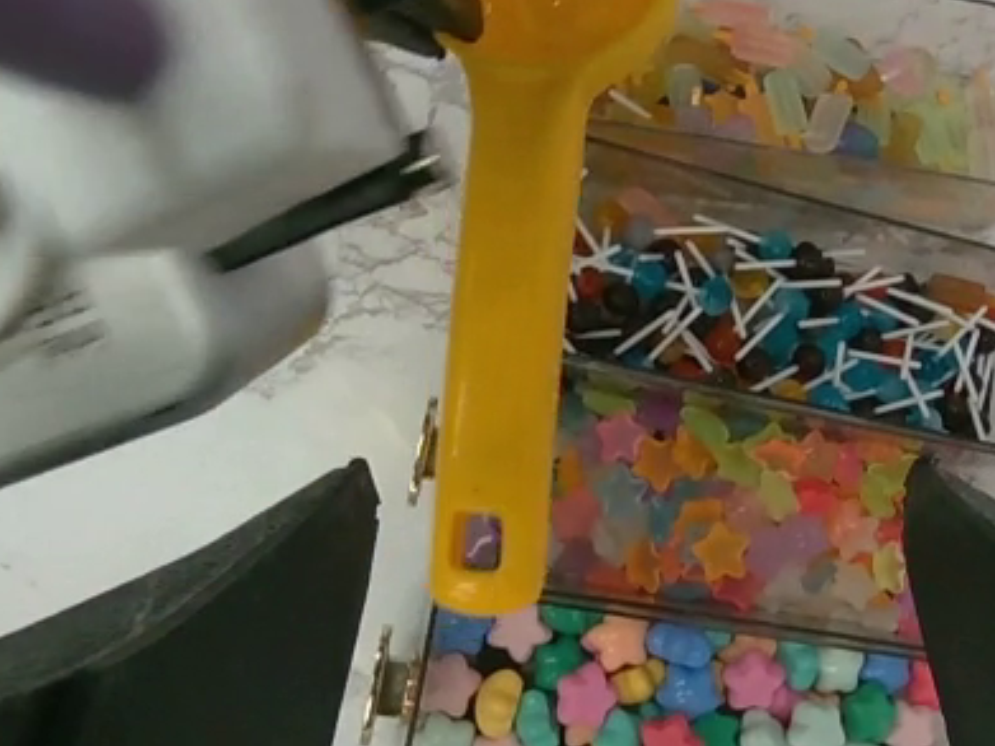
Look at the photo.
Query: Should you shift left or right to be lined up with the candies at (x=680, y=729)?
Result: right
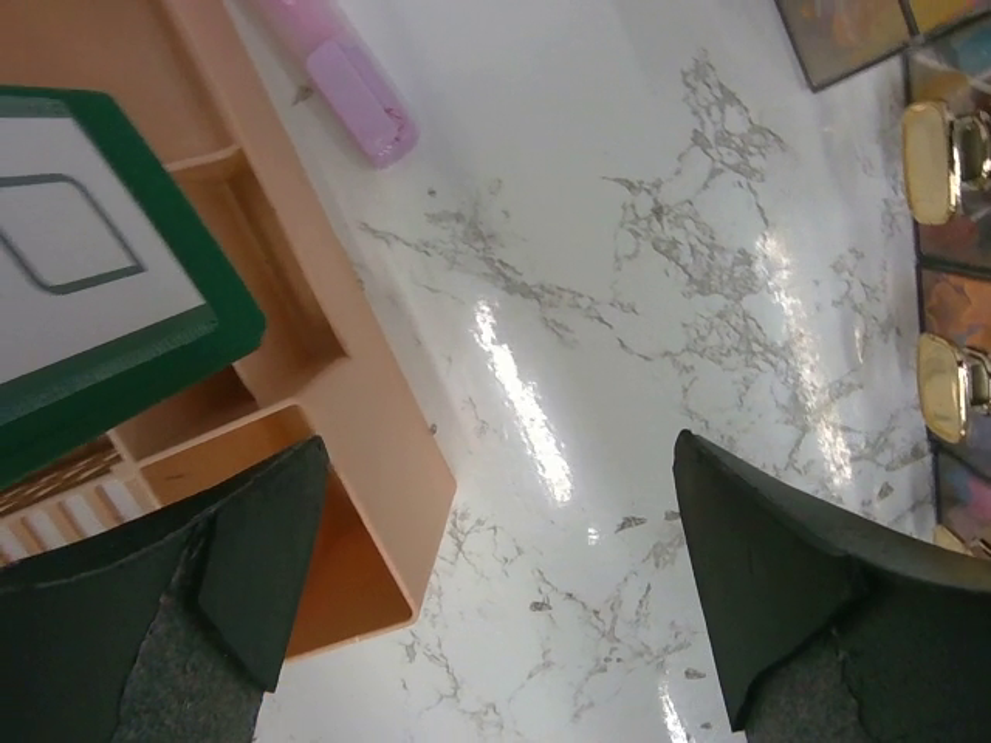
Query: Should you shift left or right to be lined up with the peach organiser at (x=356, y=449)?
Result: left
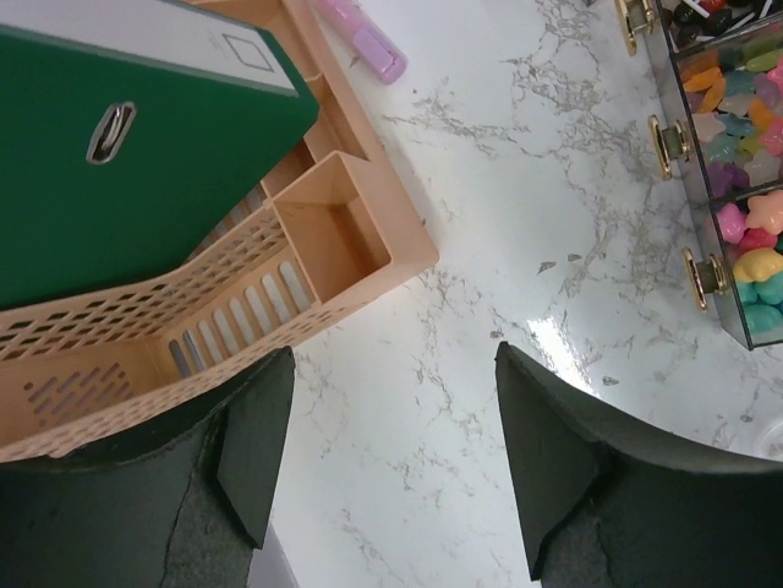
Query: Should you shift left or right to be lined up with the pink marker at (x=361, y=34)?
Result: left
